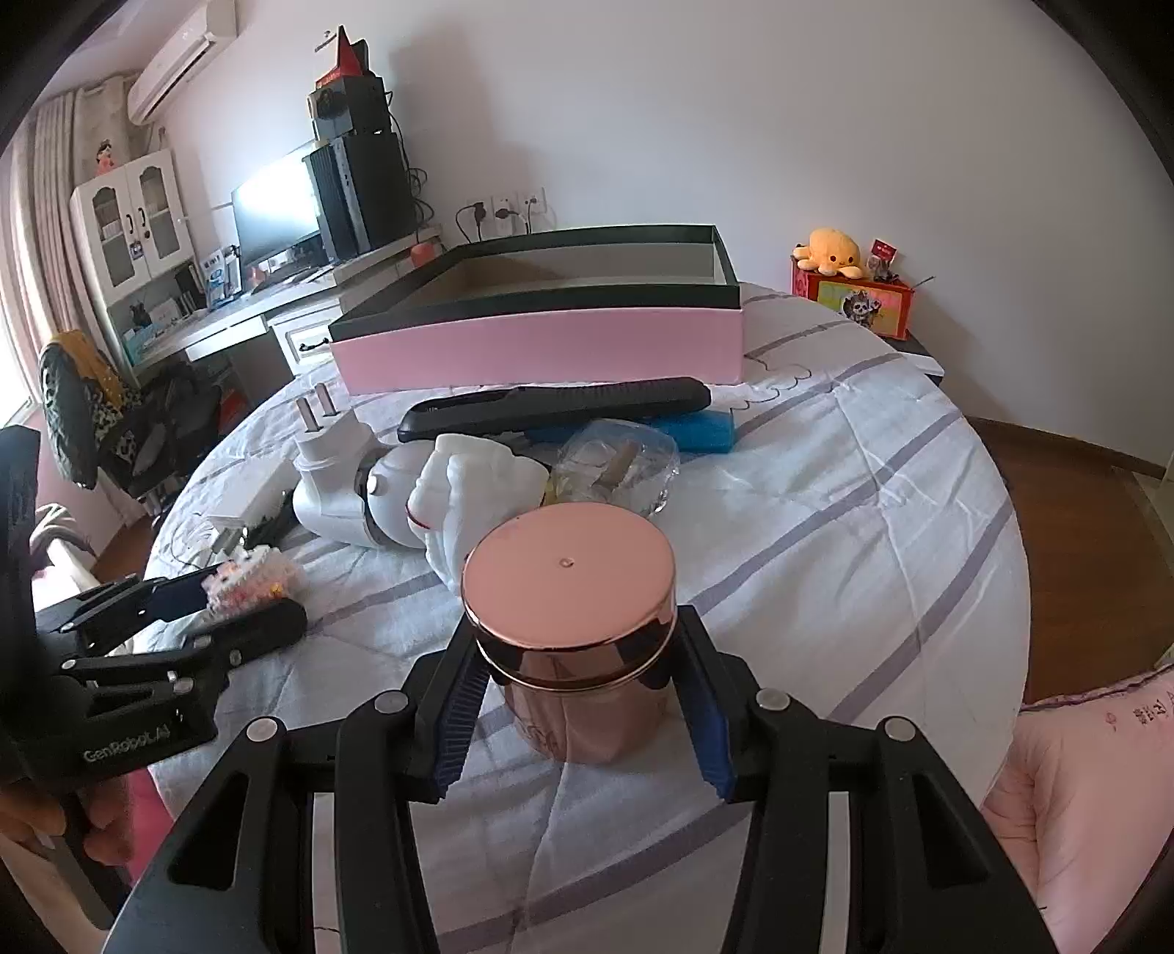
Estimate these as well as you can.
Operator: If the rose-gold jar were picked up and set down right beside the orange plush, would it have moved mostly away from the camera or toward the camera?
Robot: Away from the camera
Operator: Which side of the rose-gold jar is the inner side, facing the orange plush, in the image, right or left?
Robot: Right
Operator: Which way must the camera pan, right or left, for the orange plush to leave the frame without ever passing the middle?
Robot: Left
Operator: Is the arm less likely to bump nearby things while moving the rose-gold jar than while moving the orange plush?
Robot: Yes
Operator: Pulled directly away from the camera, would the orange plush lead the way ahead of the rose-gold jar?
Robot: Yes
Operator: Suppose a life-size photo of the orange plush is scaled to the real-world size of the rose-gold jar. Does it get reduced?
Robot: Yes
